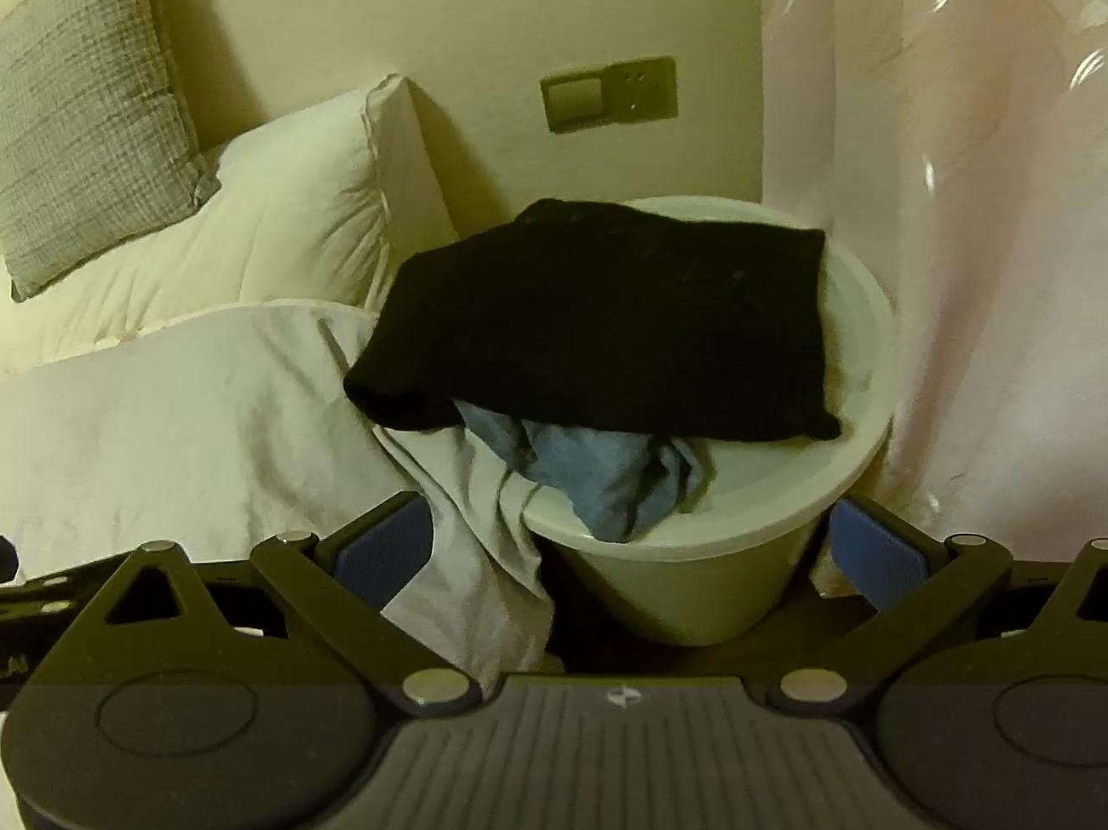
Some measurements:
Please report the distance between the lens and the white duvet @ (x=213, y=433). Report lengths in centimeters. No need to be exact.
49 centimeters
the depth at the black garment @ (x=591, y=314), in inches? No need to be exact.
21 inches
